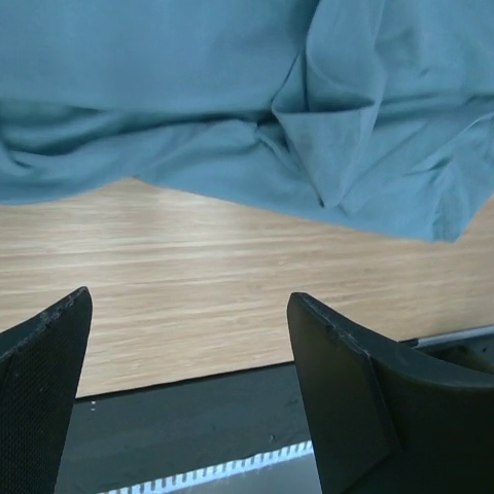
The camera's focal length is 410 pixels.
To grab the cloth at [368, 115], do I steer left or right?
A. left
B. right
B
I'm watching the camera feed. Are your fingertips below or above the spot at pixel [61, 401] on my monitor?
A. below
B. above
B
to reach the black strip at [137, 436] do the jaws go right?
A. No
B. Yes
A
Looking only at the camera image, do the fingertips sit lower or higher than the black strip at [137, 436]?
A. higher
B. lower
A
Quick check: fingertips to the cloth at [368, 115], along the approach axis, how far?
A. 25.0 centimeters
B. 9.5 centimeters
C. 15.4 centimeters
C
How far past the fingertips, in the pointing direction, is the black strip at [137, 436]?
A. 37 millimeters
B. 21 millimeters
B
